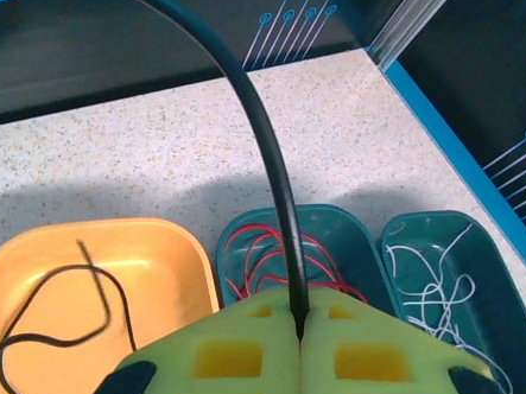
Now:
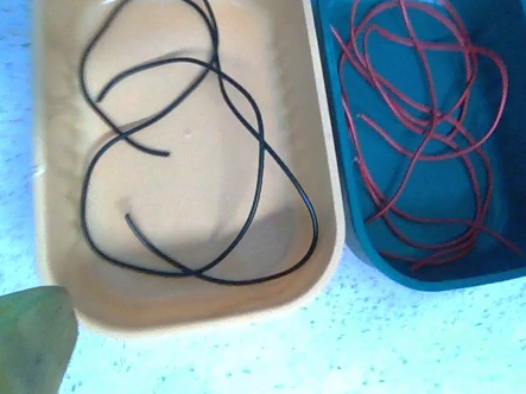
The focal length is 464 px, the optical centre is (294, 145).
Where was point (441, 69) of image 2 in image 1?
hidden
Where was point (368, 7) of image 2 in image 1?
[259, 254]
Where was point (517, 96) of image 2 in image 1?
hidden
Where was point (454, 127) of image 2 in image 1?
hidden
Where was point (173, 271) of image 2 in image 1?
out of view
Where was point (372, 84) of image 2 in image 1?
hidden
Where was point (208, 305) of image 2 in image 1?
out of view
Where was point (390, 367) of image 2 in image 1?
out of view
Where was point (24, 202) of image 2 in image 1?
out of view
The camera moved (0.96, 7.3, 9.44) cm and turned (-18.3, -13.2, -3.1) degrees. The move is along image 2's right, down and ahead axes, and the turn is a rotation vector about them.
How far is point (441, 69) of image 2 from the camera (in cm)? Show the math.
In image 1: hidden, so can't triangulate
Depth by eye ~ 38.3 cm
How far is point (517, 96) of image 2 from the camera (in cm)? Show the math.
In image 1: hidden, so can't triangulate
Depth by eye ~ 34.9 cm
